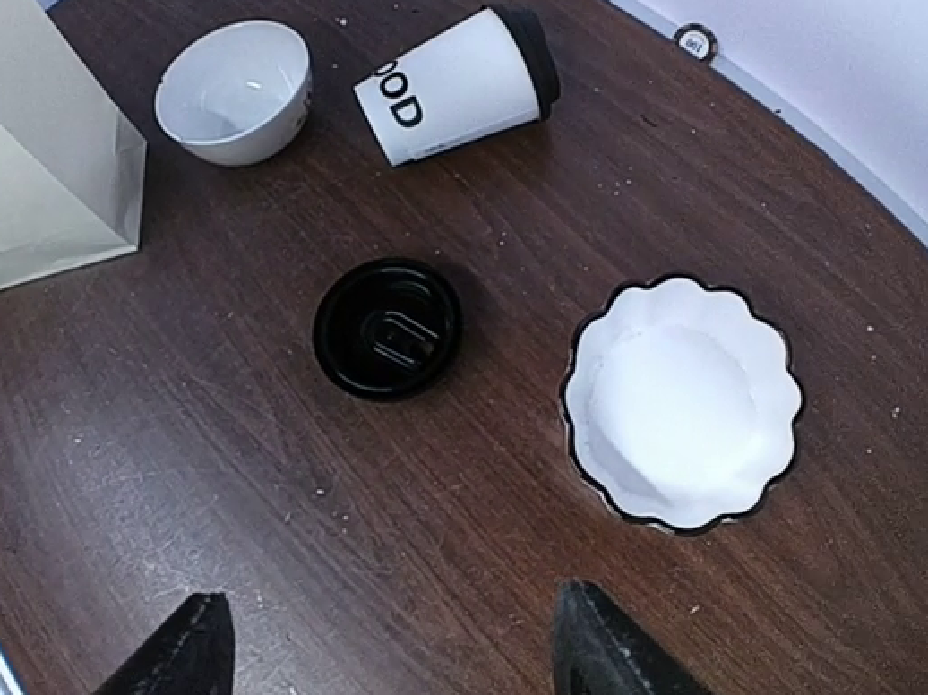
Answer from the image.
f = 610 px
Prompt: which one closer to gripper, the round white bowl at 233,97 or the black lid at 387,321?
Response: the black lid

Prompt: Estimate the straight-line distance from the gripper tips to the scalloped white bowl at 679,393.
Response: 11.2 inches

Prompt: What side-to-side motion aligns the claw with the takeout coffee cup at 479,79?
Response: 2.2 inches right

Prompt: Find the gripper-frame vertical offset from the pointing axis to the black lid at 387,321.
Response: 3.0 inches down

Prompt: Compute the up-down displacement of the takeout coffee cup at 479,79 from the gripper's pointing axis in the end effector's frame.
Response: 2.6 inches up

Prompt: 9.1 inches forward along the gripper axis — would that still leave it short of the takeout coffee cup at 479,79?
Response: yes

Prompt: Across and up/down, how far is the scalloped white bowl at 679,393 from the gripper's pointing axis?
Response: 6.6 inches right and 3.7 inches down

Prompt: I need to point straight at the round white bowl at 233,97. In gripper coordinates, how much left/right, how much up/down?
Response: 4.7 inches left and 1.9 inches up

